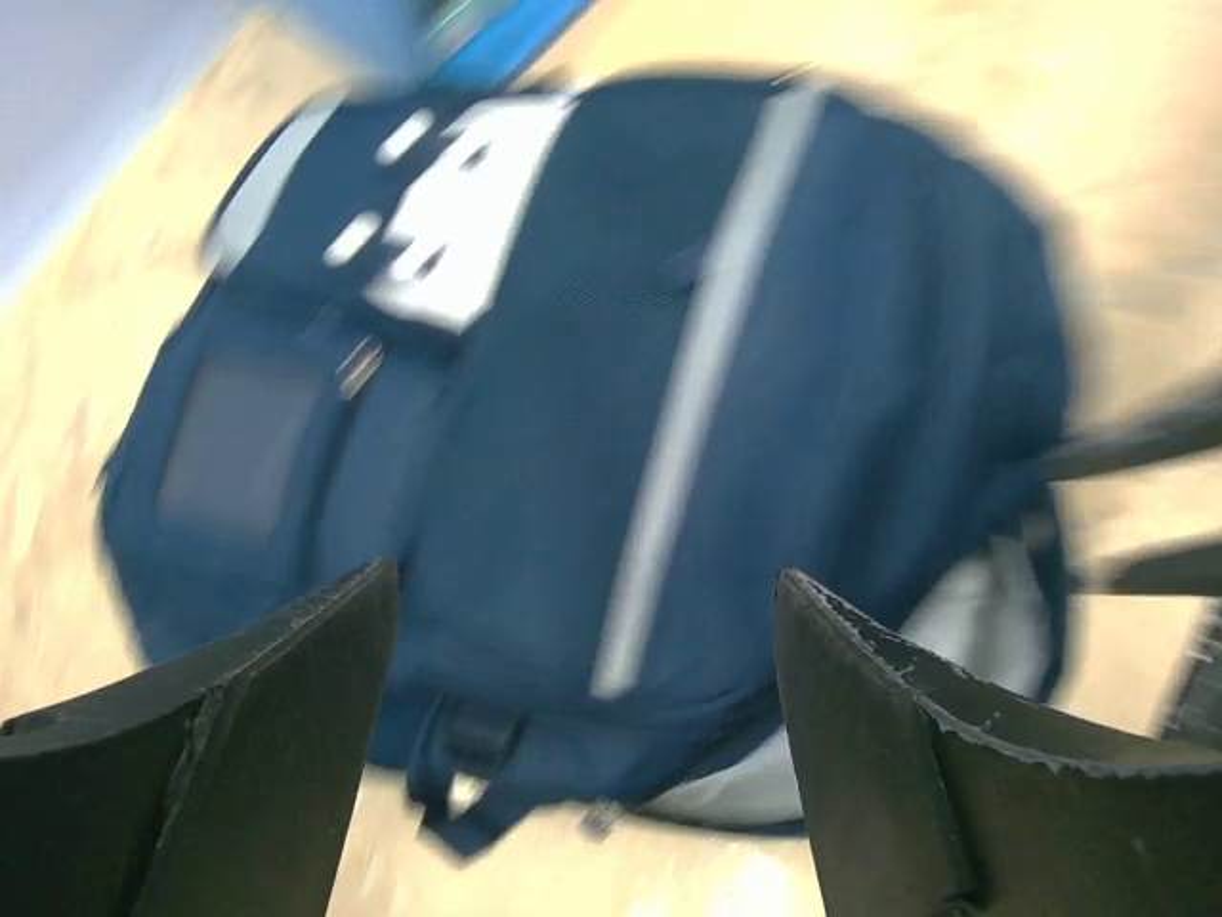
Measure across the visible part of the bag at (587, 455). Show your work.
Physical size ≈ 29.9 cm
Endpoints: (570, 92), (604, 800)
Apparent size = sqrt((604 - 570)^2 + (800 - 92)^2) = 709 px
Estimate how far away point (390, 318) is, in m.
0.353
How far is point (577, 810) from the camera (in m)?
0.404
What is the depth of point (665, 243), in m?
0.285
